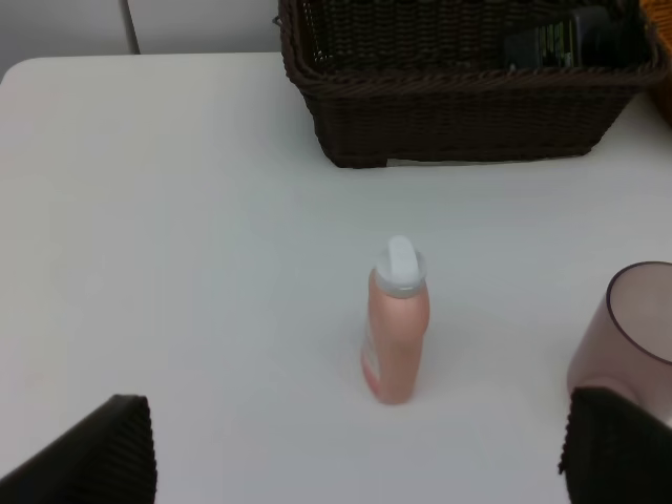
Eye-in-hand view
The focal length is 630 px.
Measured from the camera, is the spot at pixel (195,75) farther than the spot at pixel (148,265)? Write 1 for yes and 0 for no.
1

how far away is the spot at pixel (291,135) from the spot at pixel (35,292)
Use millimetres.
243 mm

Of the spot at pixel (35,292) and the spot at pixel (264,187), which has the smaller depth?
the spot at pixel (35,292)

So how far away from us is the spot at pixel (291,135) in this picture? Use millimetres.
564 mm

How far away does the spot at pixel (521,144) sit from the point where this was shot? Use millimetres.
524 mm

dist the spot at pixel (148,265) to the spot at pixel (291,449)? Use millimetres.
178 mm

